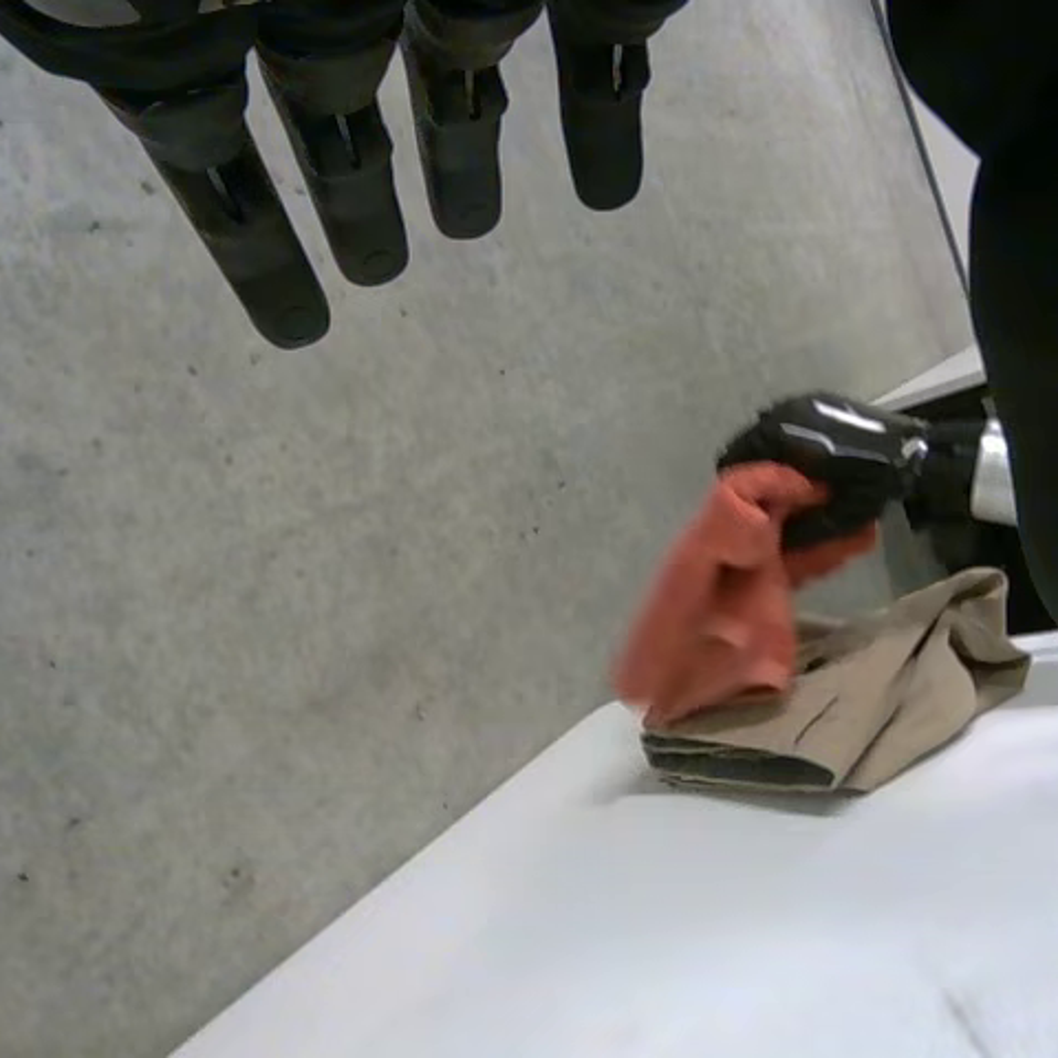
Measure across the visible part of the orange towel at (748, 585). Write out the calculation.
Real span ≈ 20.2 cm
Endpoints: (666, 722), (810, 484)
Apparent span = √((810 - 666)² + (722 - 484)²) = 278 px
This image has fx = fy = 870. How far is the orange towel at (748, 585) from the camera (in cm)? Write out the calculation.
Depth = focal length × real span / apparent span = 870 × 20.2 / 278 = 63.2 cm
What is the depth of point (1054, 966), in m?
0.36
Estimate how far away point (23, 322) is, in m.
0.60
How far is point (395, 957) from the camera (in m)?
0.58
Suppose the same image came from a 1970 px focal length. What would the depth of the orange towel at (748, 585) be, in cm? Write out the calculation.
Depth = focal length × real span / apparent span = 1970 × 20.2 / 278 = 143.1 cm
